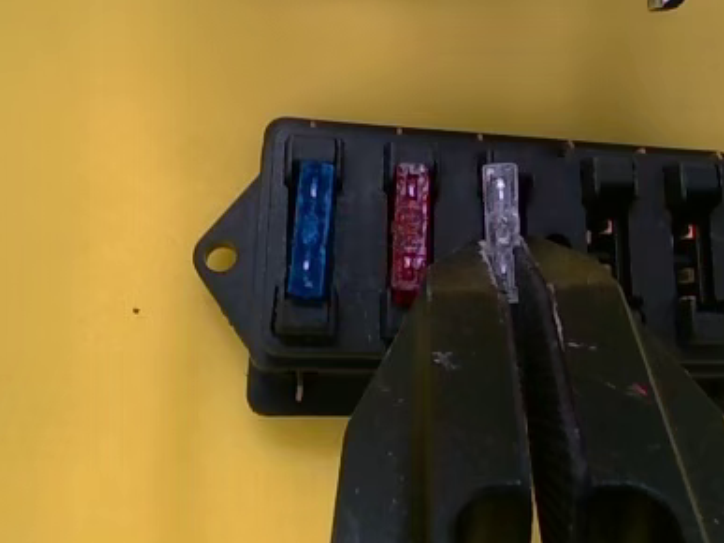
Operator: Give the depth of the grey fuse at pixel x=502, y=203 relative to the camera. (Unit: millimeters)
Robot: Around 106 millimeters.
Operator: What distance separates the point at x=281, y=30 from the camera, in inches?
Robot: It's about 5.5 inches away.
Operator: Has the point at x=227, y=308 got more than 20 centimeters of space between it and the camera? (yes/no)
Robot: No
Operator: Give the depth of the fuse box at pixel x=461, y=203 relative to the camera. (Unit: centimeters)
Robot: Roughly 11.4 centimeters from the viewpoint.
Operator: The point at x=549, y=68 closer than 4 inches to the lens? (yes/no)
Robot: No
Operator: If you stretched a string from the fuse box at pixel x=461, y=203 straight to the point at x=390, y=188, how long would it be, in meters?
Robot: About 0.011 meters apart.
